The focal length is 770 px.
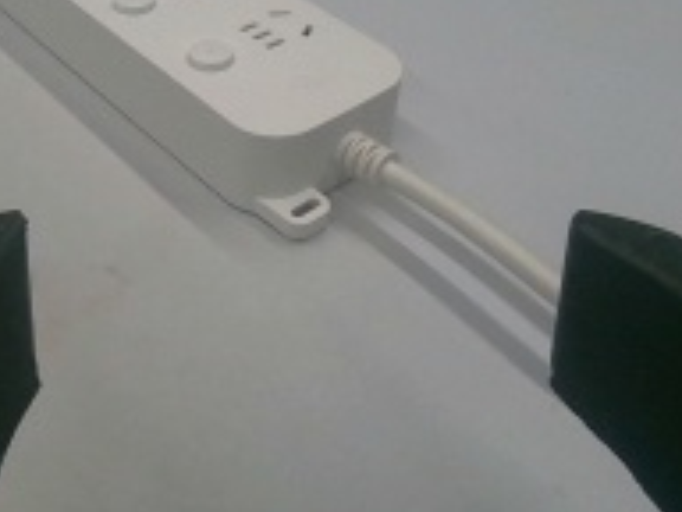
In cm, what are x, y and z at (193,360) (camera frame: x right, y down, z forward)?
(-3.8, 2.7, 19.7)

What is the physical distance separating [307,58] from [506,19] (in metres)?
0.14

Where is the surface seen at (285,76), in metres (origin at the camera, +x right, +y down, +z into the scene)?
(-0.017, -0.055, 0.235)

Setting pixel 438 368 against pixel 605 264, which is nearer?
pixel 605 264

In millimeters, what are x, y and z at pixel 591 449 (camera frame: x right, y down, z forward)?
(59, 46, 203)

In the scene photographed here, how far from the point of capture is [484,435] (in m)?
0.20

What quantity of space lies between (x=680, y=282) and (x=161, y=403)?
0.13 metres

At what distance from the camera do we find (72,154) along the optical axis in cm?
24.2

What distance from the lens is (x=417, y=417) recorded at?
0.652 feet

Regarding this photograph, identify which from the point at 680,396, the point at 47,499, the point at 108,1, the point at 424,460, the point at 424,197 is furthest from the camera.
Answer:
the point at 108,1

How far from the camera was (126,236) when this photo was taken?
222 mm

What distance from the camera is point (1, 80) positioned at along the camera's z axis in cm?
26.2

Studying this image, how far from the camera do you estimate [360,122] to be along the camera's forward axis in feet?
0.78

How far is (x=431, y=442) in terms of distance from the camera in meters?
0.20

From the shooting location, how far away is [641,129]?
0.991ft

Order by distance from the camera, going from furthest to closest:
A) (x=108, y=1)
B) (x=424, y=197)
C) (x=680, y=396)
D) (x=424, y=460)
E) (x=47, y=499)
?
(x=108, y=1) → (x=424, y=197) → (x=424, y=460) → (x=47, y=499) → (x=680, y=396)

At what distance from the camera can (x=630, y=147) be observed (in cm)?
29.3

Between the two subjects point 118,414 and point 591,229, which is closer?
point 591,229

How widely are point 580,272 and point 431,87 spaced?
0.21m

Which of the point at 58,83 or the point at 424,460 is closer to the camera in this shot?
the point at 424,460

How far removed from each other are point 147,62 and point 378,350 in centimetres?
11.3

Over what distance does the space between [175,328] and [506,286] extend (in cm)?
9.6

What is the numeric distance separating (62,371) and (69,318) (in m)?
0.02
